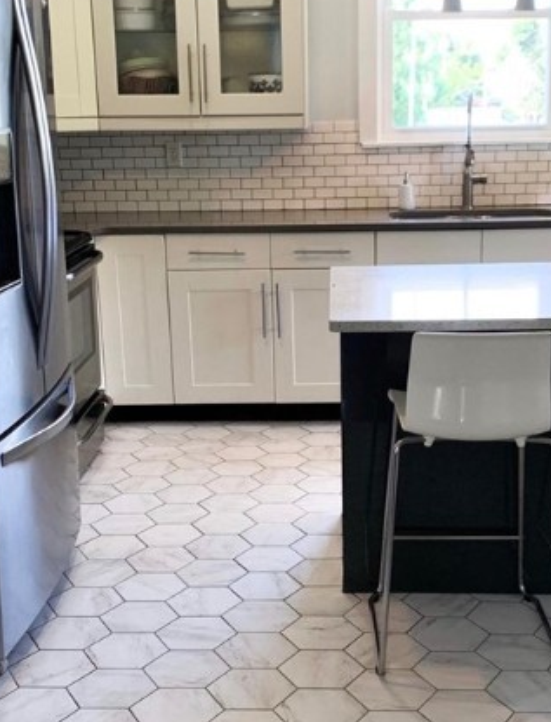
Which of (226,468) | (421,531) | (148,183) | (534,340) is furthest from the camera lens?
(148,183)

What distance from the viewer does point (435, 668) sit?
2.61 m

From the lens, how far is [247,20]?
14.8ft

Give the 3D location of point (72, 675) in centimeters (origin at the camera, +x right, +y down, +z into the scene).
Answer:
(-53, 82, 267)

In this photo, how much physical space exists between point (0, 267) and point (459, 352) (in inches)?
45.0

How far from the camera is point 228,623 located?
2.90 m

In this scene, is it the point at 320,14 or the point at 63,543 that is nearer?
the point at 63,543

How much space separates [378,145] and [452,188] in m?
0.41

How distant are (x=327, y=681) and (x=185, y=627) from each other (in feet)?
1.64

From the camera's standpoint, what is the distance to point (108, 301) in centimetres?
451

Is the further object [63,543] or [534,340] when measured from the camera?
[63,543]

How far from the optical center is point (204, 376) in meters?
4.60

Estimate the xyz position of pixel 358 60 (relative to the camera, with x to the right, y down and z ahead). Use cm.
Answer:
(39, -138, 476)

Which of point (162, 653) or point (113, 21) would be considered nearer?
point (162, 653)

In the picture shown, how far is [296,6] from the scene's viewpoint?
444 centimetres

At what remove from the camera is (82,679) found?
104 inches

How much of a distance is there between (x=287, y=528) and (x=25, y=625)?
1066 mm

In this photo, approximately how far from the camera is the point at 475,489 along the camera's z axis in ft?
9.58

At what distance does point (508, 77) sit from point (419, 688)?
10.6 ft

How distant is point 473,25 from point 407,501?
2765 mm

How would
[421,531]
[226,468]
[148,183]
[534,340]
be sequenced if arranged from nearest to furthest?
1. [534,340]
2. [421,531]
3. [226,468]
4. [148,183]

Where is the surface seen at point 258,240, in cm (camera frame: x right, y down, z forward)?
(-7, -51, 442)

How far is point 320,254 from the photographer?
441 centimetres
